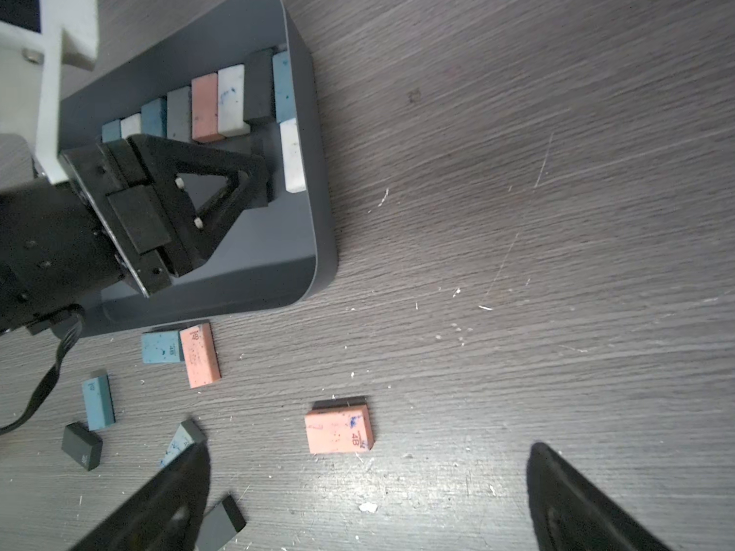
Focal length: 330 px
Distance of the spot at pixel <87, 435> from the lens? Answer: 34.0 cm
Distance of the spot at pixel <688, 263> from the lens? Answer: 15.2 cm
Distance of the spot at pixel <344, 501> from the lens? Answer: 22.8 cm
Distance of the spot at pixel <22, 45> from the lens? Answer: 13.9 cm
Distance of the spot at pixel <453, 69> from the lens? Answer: 19.5 cm
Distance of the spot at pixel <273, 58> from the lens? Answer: 23.3 cm
